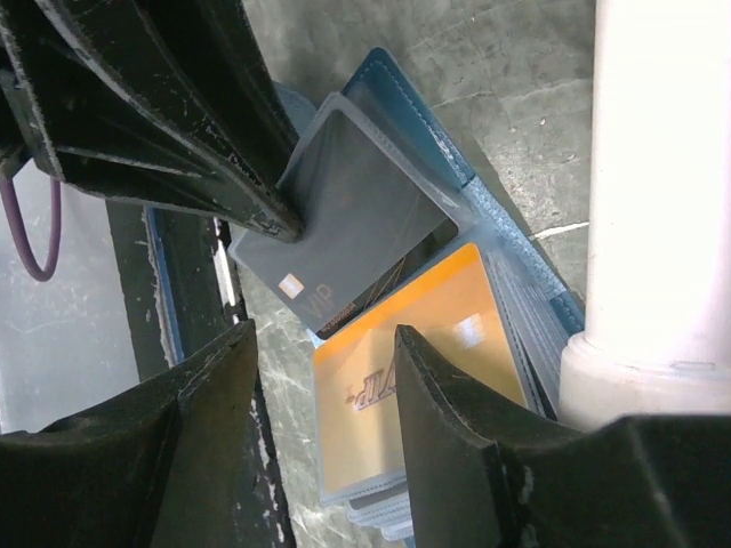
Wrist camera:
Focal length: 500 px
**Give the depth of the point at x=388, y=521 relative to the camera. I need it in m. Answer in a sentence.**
The distance from the camera to the point at x=388, y=521 is 0.162 m.

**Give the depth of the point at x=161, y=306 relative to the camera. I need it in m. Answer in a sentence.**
Measured from the camera, the point at x=161, y=306 is 0.292 m away.

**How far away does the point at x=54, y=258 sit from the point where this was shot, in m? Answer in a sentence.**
The z-distance from the camera to the point at x=54, y=258 is 0.392 m.

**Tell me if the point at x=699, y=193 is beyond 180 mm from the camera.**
no

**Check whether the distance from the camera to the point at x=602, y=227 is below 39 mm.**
no

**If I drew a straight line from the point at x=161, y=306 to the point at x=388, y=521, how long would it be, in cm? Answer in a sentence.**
The segment joining the point at x=161, y=306 and the point at x=388, y=521 has a length of 19.4 cm.

